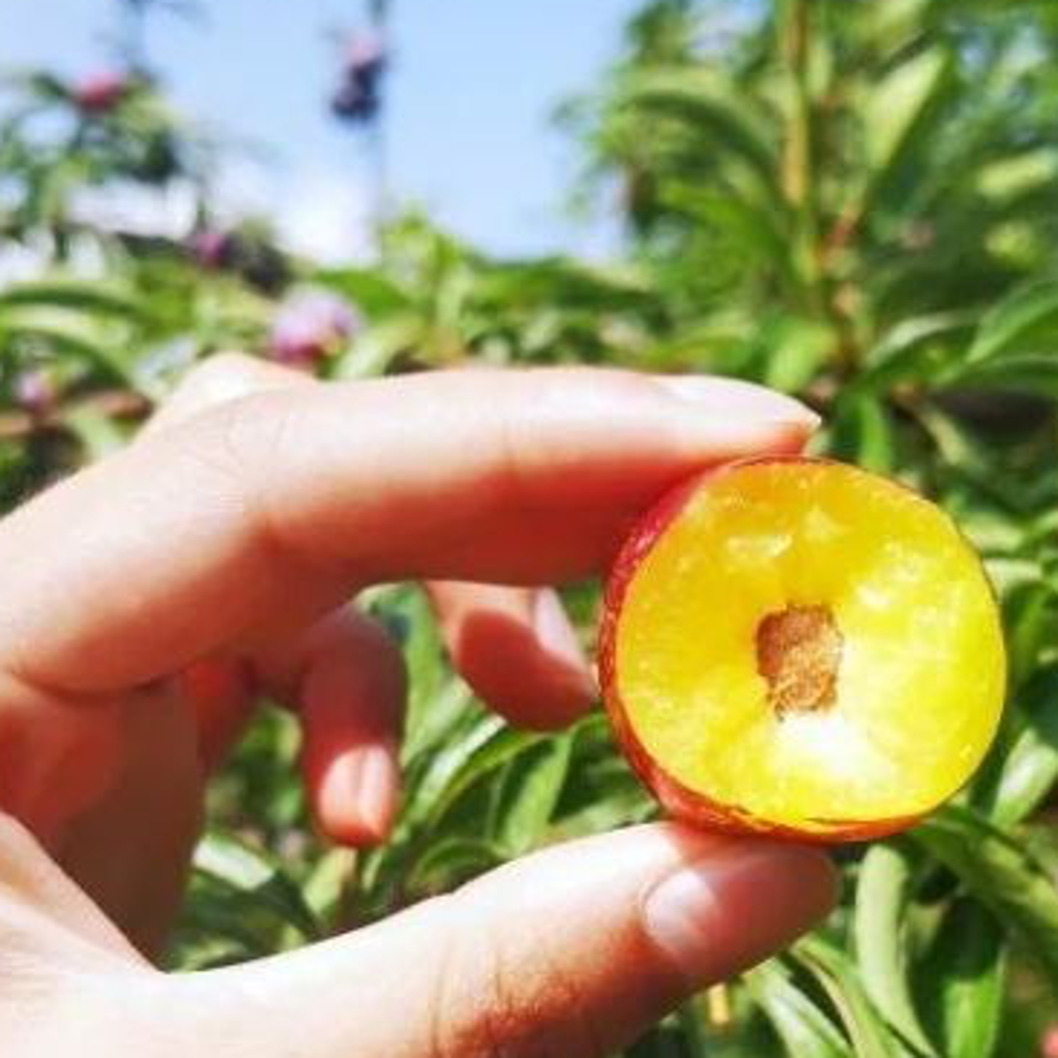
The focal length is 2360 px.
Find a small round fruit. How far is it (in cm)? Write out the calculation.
Position in the image: (802, 651)
Edge pixels: (605, 588), (1001, 718)
Size in the image = sqrt((1001 - 605)^2 + (718 - 588)^2) = 417 px
Real size ≈ 3.5 cm
Distance from the camera = focal length * real size / size in the image = 2360 * 3.5 / 417 = 19.8 cm
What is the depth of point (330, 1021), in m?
0.182
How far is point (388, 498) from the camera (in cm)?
20.5
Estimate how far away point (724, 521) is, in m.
0.200
